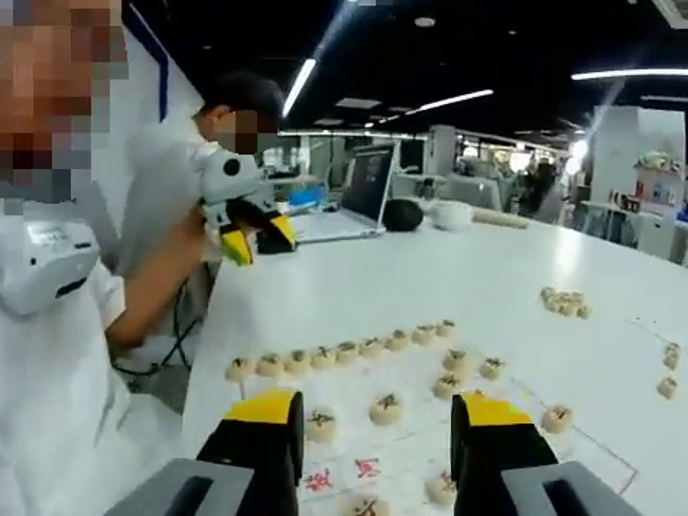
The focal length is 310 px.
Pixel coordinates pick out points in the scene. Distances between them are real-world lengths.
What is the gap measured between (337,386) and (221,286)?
0.330m

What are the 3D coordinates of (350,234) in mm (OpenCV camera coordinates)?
(17, -62, 830)

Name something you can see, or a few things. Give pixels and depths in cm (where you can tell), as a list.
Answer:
- chessboard [385, 460]: 18.7 cm
- smooth white table [661, 480]

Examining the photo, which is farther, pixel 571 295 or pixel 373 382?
pixel 571 295

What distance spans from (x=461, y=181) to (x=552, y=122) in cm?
424.0

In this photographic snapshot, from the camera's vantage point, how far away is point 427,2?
210.4 cm

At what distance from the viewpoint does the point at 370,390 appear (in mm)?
265

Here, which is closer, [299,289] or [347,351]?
[347,351]

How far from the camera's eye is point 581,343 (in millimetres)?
290

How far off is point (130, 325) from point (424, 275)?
1.749ft

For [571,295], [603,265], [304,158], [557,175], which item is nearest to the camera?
[571,295]

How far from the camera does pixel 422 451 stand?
0.191 meters

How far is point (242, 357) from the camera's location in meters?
0.298

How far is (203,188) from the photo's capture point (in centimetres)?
35.7

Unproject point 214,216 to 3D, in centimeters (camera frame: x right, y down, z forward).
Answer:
(-16.0, -5.1, 35.2)

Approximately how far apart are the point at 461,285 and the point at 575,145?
5.315 meters

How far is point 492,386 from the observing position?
0.827ft

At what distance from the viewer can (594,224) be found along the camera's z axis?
9.348ft
